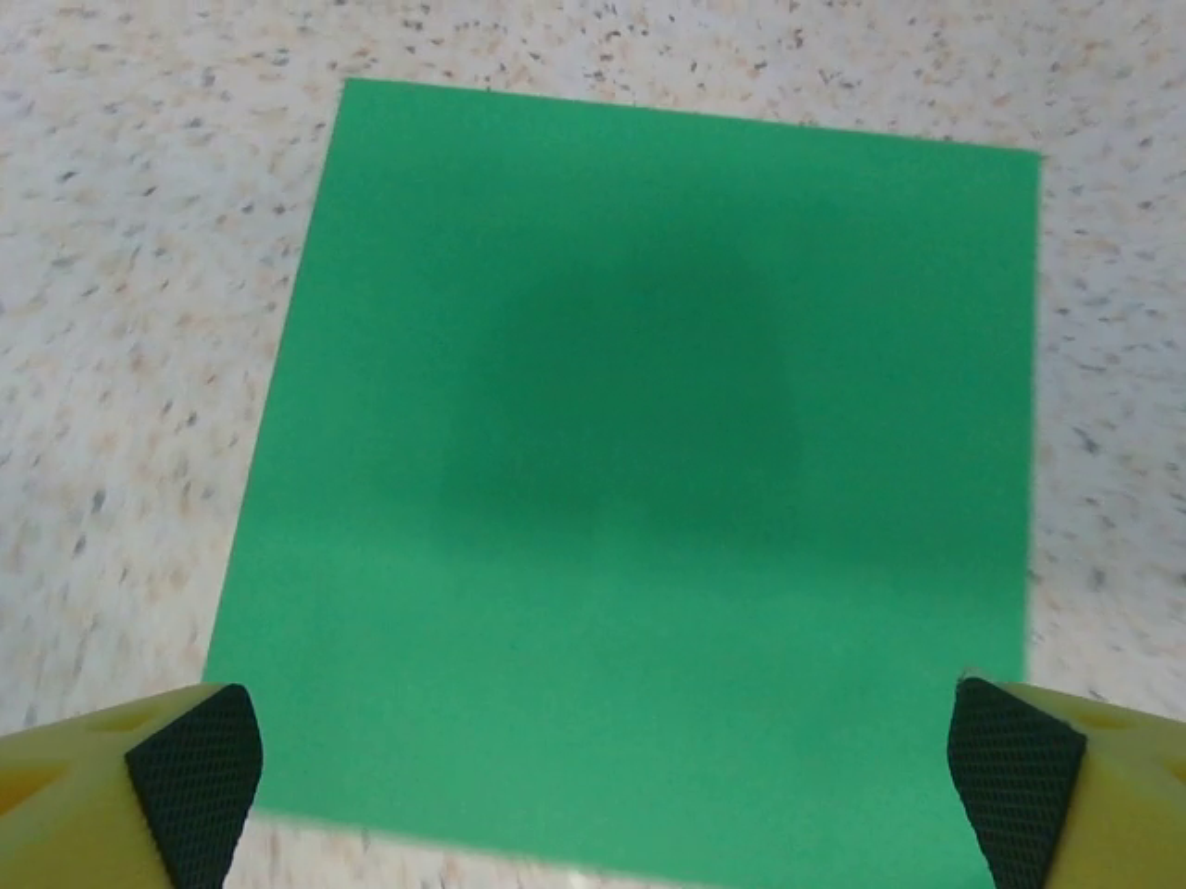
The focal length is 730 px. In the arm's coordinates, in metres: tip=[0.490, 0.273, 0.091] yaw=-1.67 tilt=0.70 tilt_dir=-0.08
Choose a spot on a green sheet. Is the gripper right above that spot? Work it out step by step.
Green sheet: pixel (627, 560)
Spot straight below the gripper: (609, 680)
Gap right in the image ≈ 0.004 m
Gap up in the image ≈ 0.028 m
Image right, in the arm's axes = (cos(yaw), sin(yaw)) = (cos(-1.67), sin(-1.67)) = (-0.099, -0.995)
Image up, in the arm's axes = (-sin(yaw), cos(yaw)) = (0.995, -0.099)
Move = gap right * image right + gap up * image up = 0.004 * (-0.099, -0.995) + 0.028 * (0.995, -0.099) = (0.027, -0.007) m
Goal = tip + move = (0.490, 0.273) + (0.027, -0.007) = (0.517, 0.266) m
Length of the move = sqrt(0.027^2 + (-0.007)^2) = 0.028 m
Lined up (within 0.02 m)? 0.028 >= 0.02, so no
